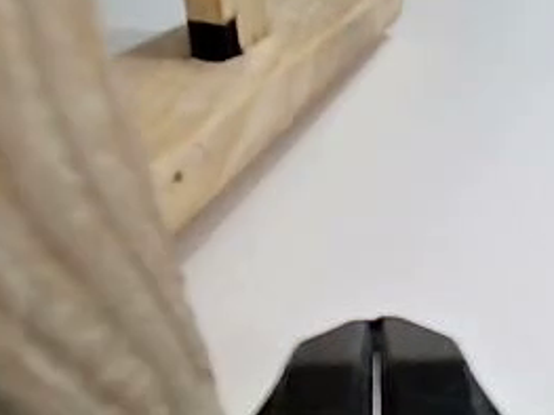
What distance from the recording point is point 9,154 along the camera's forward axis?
0.210 feet

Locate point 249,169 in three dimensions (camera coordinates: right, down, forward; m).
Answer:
(-0.007, -0.010, 0.188)

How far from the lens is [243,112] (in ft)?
0.586

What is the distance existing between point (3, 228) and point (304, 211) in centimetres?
11.0

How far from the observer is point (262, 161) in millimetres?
192

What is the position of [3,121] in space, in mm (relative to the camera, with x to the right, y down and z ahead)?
(-25, -7, 63)

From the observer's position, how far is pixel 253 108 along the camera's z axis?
183 mm

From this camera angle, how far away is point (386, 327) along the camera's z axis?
88 mm

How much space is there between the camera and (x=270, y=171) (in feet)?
0.611

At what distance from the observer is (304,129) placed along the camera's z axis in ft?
0.678

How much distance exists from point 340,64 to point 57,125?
0.167 metres

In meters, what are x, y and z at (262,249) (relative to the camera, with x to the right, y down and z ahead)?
(-0.003, 0.010, 0.155)

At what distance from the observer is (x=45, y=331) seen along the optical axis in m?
0.067

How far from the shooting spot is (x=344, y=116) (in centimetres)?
21.5
